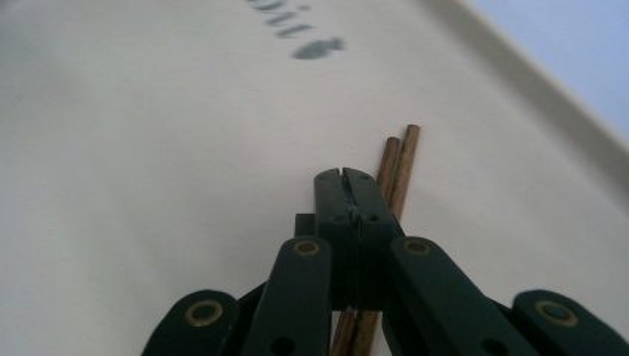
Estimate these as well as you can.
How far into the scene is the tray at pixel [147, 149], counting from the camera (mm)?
Approx. 129 millimeters
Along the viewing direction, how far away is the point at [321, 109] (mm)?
Approx. 121 millimeters
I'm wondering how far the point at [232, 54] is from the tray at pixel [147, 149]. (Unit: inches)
Approx. 2 inches
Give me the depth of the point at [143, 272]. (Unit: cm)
Approx. 12 centimeters
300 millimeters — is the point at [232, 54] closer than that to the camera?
Yes
